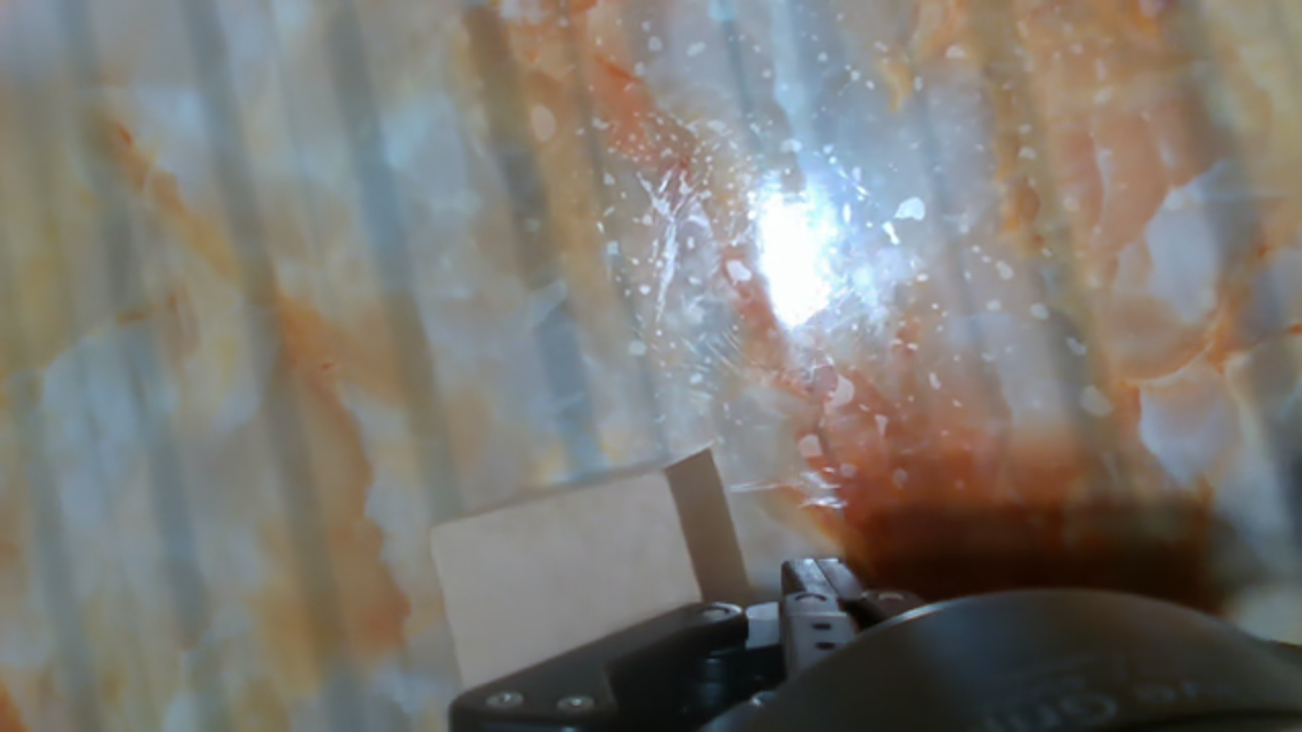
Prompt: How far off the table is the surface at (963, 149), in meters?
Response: It's 0.000 m up.

